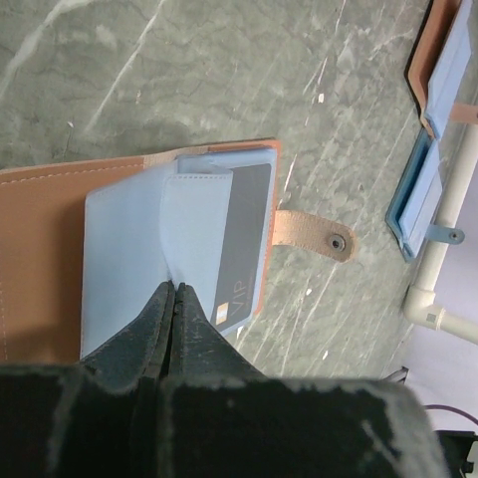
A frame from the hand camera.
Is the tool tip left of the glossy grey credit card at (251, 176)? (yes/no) Yes
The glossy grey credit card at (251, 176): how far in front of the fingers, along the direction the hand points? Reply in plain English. The glossy grey credit card at (251, 176) lies ahead of the gripper tips, along the gripper axis, by 6.8 centimeters.
